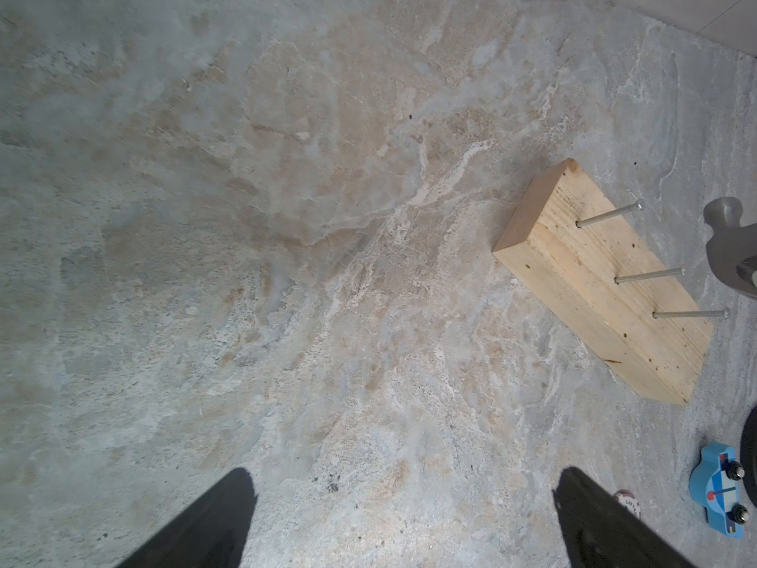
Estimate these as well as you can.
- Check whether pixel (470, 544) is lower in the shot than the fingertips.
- Yes.
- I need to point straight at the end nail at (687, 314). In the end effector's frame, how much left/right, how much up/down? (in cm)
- Move 23 centimetres right and 4 centimetres down.
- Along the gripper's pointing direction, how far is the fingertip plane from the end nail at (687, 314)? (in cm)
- Estimated 17 centimetres.
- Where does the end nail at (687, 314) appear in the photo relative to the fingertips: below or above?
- In the photo, the end nail at (687, 314) is above the fingertips.
